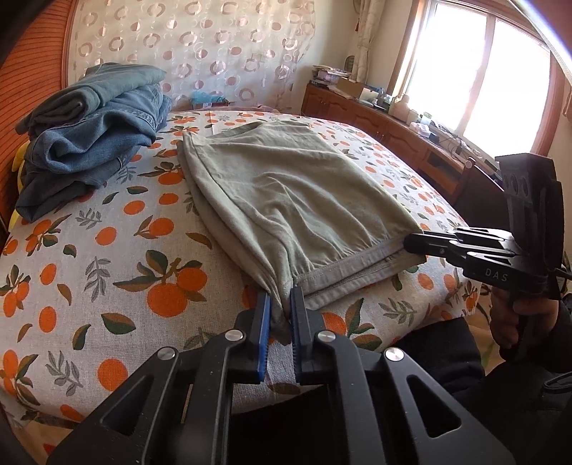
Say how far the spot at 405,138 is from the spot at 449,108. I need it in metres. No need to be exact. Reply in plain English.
They're about 0.68 m apart.
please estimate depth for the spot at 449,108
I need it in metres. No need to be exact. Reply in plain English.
I'd estimate 1.17 m.
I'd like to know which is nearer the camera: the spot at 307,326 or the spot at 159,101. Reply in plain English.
Should be the spot at 307,326.
